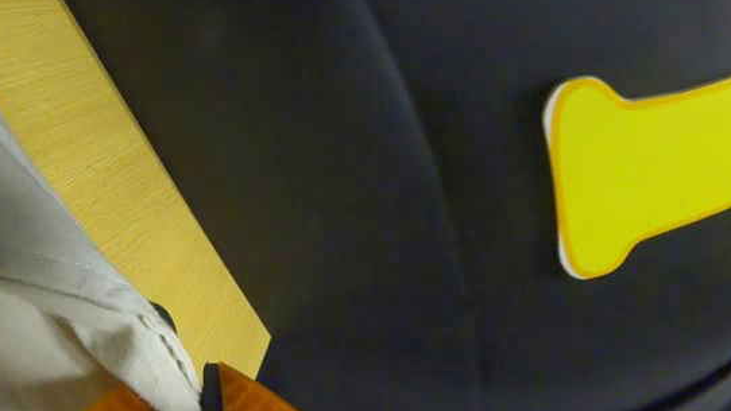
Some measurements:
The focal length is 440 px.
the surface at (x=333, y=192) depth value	34.1cm
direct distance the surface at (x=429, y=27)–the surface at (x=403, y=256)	20.7cm
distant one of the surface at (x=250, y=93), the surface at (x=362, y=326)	the surface at (x=362, y=326)
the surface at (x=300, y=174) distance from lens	33.7cm
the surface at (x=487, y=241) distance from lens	34.7cm
